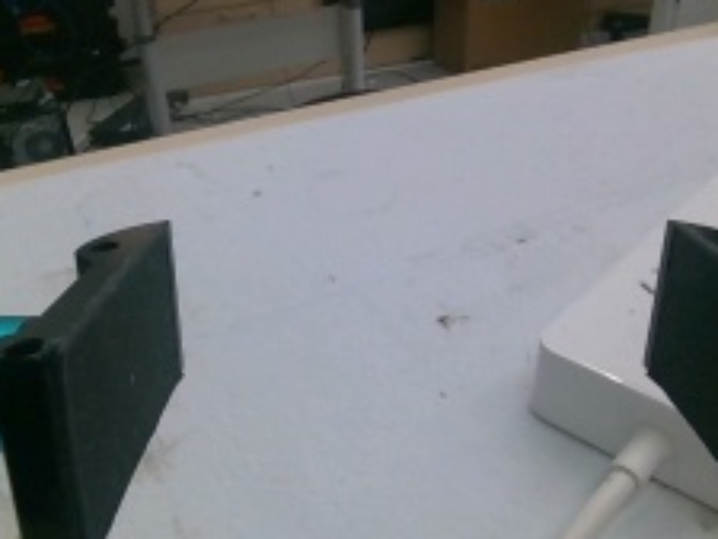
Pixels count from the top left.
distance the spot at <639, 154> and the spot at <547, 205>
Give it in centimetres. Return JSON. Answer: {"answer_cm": 9.2}
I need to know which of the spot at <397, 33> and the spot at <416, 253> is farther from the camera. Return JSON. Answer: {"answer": "spot at <397, 33>"}
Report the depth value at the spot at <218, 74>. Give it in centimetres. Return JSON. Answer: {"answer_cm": 192.2}
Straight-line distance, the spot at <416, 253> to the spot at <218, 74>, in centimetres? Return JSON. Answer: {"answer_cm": 173.2}
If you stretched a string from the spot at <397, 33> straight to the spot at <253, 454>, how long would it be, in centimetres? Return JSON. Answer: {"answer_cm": 267.3}
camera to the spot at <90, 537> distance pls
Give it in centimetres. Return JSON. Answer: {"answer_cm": 7.4}
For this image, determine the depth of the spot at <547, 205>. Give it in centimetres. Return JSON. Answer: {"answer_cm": 36.5}
